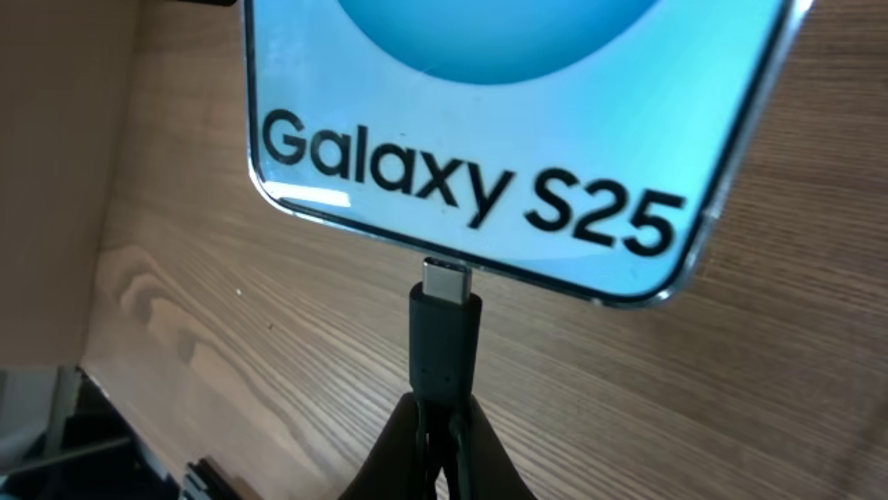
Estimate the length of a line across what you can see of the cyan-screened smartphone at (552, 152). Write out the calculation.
True span ≈ 6.8 cm
Opposite edges: (250, 152), (740, 152)
Span in the image = 740 - 250 = 490 px
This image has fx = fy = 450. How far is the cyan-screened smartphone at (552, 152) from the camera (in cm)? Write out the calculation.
Distance = focal length × true span / span in the image = 450 × 6.8 / 490 = 6.2 cm
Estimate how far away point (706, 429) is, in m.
0.235
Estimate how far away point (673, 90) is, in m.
0.049
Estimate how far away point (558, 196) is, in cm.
5.7
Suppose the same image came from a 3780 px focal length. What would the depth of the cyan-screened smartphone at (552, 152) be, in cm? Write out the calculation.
Distance = focal length × true span / span in the image = 3780 × 6.8 / 490 = 52.5 cm
